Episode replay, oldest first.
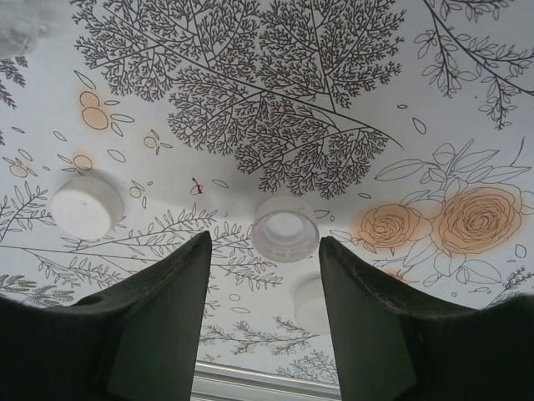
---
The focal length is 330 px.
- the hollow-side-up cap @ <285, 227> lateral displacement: 1.0 cm right.
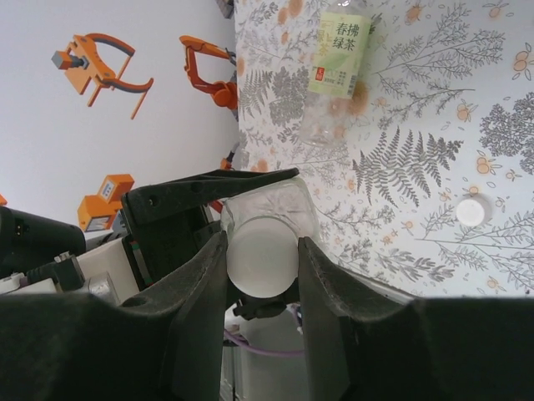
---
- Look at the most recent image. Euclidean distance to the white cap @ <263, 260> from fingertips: 1.3 cm.
